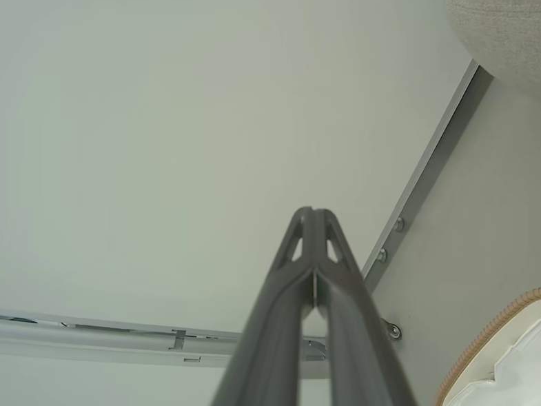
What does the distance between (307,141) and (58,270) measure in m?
0.61

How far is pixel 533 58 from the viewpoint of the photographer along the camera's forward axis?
0.22 m

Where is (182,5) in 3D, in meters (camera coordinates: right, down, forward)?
(-0.139, -0.311, 0.530)

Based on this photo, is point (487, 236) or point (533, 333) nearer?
point (533, 333)

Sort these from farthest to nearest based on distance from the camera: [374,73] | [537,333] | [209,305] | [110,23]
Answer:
[209,305], [374,73], [110,23], [537,333]

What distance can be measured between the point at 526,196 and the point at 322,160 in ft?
1.20

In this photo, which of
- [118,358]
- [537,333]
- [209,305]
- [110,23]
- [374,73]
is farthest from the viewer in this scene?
[209,305]

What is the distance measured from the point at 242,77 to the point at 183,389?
0.65 meters

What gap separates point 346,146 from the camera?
2.195 feet

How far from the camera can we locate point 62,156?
2.114 ft

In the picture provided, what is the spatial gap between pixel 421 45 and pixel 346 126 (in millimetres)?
196

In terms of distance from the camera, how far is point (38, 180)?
66.4 cm

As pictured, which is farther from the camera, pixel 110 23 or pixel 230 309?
pixel 230 309

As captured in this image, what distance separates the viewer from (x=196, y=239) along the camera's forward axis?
0.77 meters

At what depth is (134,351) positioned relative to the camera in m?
0.78

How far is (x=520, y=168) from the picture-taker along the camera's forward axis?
532 mm

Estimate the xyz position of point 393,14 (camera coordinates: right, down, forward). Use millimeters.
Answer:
(209, -322, 544)

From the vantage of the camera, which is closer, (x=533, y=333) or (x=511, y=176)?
(x=533, y=333)

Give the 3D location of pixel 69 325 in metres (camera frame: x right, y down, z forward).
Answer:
(-0.484, 0.296, 0.858)

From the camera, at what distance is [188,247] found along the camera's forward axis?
777 mm

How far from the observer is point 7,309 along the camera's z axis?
828 mm

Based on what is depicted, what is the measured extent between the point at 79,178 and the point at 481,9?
686 millimetres

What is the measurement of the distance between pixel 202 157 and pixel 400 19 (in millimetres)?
438
